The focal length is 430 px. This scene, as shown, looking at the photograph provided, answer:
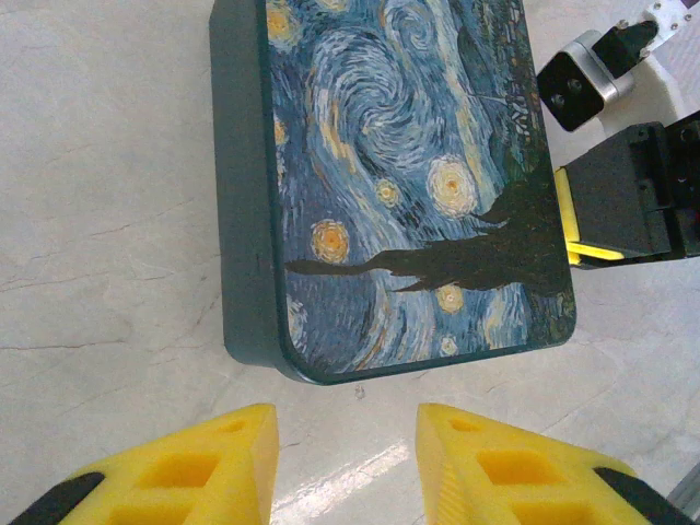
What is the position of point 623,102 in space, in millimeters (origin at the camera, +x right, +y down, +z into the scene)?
(153, -89, 233)

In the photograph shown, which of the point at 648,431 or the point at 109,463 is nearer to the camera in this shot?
the point at 109,463

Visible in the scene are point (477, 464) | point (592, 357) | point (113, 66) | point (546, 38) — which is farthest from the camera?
point (546, 38)

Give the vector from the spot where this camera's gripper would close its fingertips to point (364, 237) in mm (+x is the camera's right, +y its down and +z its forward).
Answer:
(6, -43, 38)

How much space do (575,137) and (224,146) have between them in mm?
281

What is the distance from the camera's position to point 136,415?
0.159 m

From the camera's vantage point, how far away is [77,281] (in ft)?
0.517

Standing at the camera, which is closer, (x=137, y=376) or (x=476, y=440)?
(x=476, y=440)

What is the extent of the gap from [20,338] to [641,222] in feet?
0.822

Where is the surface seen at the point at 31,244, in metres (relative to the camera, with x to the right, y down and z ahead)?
(-0.112, -0.007, 0.153)

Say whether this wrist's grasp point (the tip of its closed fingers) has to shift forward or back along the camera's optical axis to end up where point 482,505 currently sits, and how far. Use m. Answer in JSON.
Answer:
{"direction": "back", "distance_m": 0.037}

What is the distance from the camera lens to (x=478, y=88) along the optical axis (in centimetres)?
16.8

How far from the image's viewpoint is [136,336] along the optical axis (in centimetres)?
16.4

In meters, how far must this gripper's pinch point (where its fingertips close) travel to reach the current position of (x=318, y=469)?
0.111

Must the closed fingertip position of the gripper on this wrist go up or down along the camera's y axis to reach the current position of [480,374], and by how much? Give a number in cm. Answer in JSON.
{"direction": "down", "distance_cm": 2.7}

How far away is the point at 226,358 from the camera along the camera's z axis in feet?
0.585

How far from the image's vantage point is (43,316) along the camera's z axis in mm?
151

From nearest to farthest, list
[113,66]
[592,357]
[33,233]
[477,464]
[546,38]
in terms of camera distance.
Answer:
[477,464], [33,233], [113,66], [592,357], [546,38]

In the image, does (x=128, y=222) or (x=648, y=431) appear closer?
(x=128, y=222)

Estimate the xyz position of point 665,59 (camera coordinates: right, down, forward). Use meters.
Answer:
(0.328, -0.208, 0.433)

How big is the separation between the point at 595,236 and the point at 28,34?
24.7 cm

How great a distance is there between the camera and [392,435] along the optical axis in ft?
0.685

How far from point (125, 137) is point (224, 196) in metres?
0.047

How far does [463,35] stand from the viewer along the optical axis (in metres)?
0.169

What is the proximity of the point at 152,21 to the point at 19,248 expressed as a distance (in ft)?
0.370

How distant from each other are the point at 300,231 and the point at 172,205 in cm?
8.4

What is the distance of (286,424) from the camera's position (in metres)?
0.185
